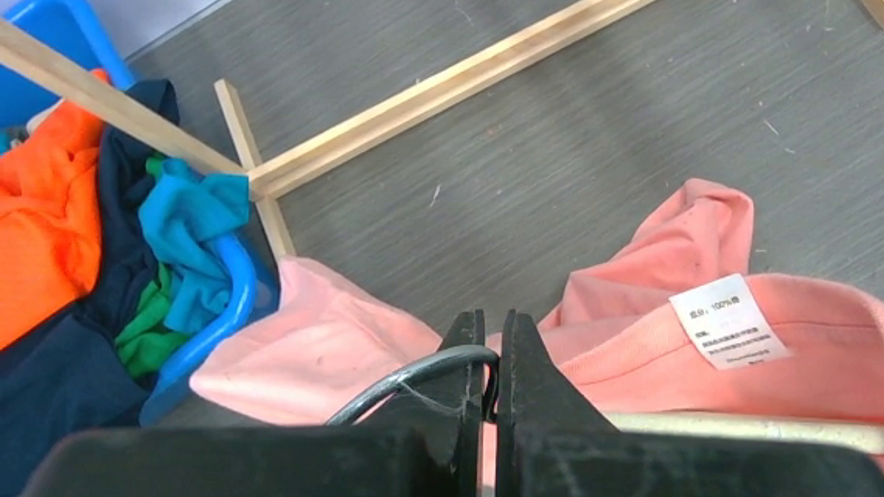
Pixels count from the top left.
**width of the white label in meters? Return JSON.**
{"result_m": 0.022}

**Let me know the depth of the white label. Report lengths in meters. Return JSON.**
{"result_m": 0.185}

